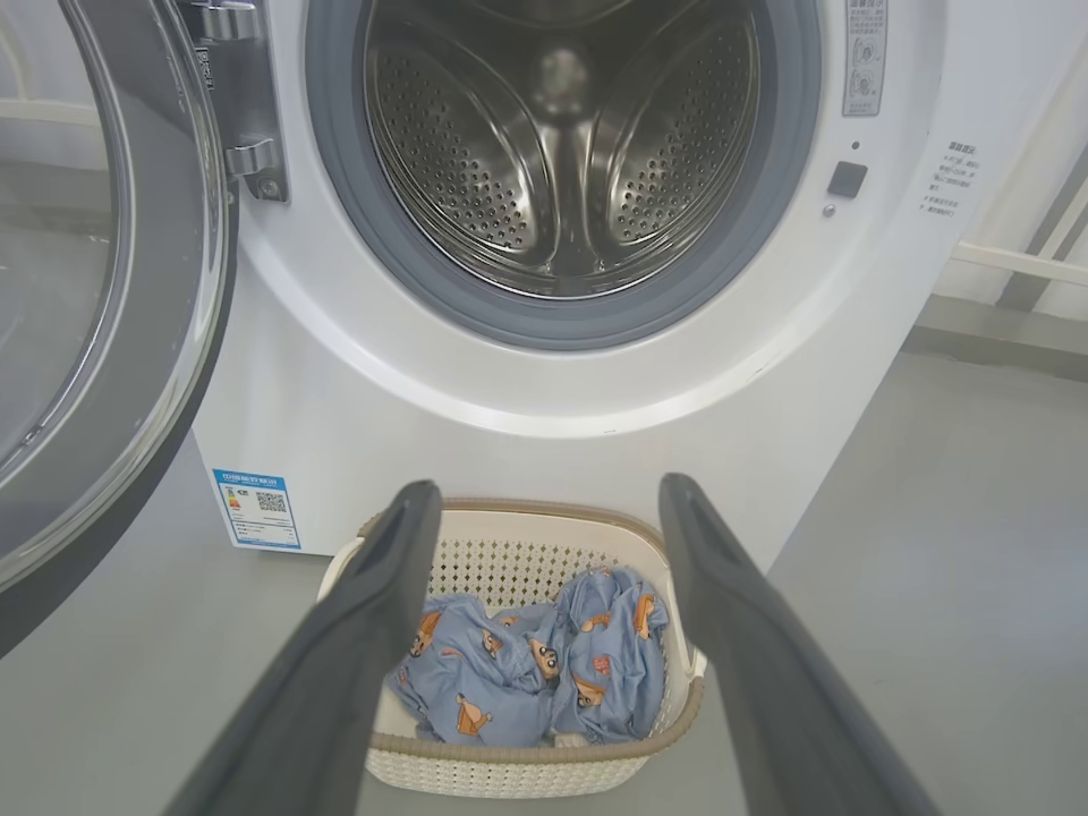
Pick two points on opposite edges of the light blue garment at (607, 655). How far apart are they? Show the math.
Real size ~ 8.0 cm
Endpoints: (568, 653), (663, 658)
Size in pixels = sqrt((663 - 568)**2 + (658 - 653)**2) = 95 px
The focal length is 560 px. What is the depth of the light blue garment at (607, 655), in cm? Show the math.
Depth = focal length * real size / size in pixels = 560 * 8.0 / 95 = 47.2 cm
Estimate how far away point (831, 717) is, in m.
0.062
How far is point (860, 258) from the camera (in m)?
0.408
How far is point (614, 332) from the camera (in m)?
0.456
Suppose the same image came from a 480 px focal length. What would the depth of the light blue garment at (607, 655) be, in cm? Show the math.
Depth = focal length * real size / size in pixels = 480 * 8.0 / 95 = 40.4 cm
